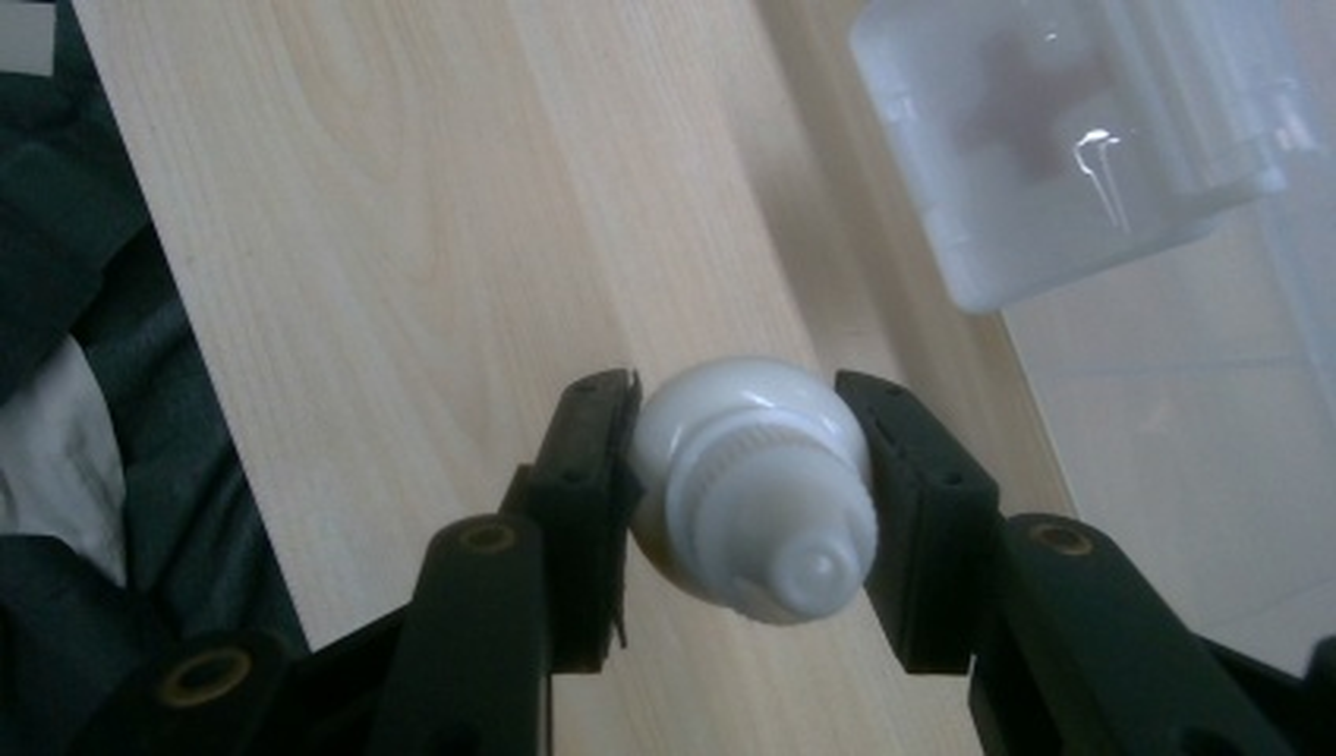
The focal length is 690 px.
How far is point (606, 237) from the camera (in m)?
0.190
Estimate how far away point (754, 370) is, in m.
0.090
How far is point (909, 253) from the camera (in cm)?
19.7
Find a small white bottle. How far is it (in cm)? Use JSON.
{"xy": [754, 527], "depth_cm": 7.0}
